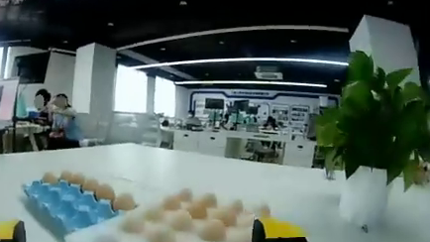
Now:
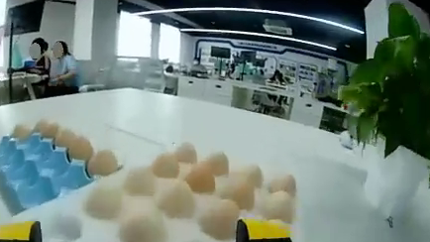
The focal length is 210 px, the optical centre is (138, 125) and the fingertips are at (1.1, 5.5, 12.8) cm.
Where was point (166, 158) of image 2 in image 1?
[172, 197]
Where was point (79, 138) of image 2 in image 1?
[103, 185]
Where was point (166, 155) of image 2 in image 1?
[171, 196]
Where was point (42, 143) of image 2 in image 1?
[70, 187]
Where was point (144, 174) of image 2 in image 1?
[157, 208]
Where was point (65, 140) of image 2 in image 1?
[91, 186]
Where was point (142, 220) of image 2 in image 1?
[160, 234]
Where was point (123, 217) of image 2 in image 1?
[146, 234]
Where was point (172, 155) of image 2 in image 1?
[176, 195]
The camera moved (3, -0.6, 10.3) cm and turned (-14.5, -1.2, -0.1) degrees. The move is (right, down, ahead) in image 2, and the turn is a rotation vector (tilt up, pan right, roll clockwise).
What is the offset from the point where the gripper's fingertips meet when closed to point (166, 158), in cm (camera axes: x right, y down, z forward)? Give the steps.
Match in image 1: (172, 197)
Lens distortion: too large to triangulate
Depth ≈ 27.3 cm
Right of the camera = (x - centre x) × depth / focal length = (166 - 138) × 27.3 / 210 = 3.6 cm
Down from the camera = (y - centre y) × depth / focal length = (158 - 125) × 27.3 / 210 = 4.3 cm
Offset = (right, down, depth) - fingertips = (3.6, 4.3, 27.3) - (1.1, 5.5, 12.8) = (2.5, -1.2, 14.5) cm
If I closed now, would that point be between the fingertips? no
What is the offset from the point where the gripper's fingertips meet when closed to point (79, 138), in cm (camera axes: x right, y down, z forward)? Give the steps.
Match in image 1: (103, 185)
Lens distortion: small
Without the rotation = (103, 185) rotated by (14.5, 1.2, 0.1) degrees = (109, 130)
Shift in x = 109 - 79 = 30 px
Pixels from centre = 109 - 138 = -29 px
Depth = (focal length × move right - pixels from centre × move ahead) / shift = (210 × 3 - (-29) × 10.3) / 30 = (630 - (-298.7)) / 30 = 928.7 / 30 = 31.0 cm
Right of the camera ≈ -9.0 cm
Down from the camera ≈ 2.0 cm
Offset = (right, down, depth) - fingertips = (-9.0, 2.0, 31.0) - (1.1, 5.5, 12.8) = (-10.1, -3.5, 18.2) cm
If I closed now, would that point be between the fingertips? no
